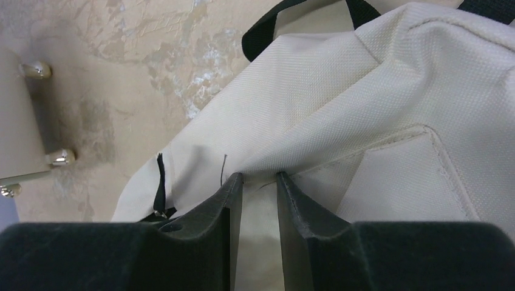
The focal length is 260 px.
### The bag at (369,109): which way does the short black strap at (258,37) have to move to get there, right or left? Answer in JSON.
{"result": "right"}

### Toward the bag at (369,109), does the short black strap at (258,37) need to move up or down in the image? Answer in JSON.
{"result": "down"}

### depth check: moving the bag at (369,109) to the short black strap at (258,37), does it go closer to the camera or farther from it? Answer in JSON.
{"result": "farther"}

